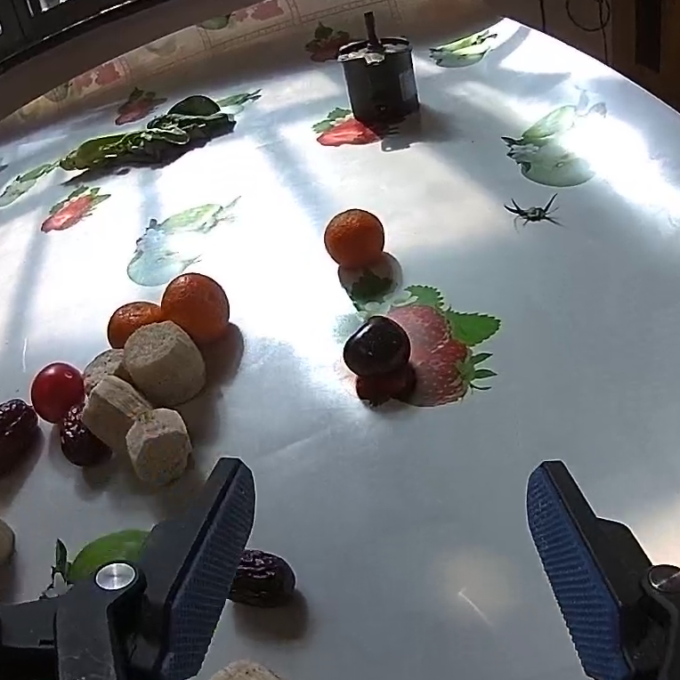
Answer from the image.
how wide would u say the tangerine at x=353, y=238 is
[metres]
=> 0.031 meters
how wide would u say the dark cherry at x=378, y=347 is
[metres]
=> 0.027 meters
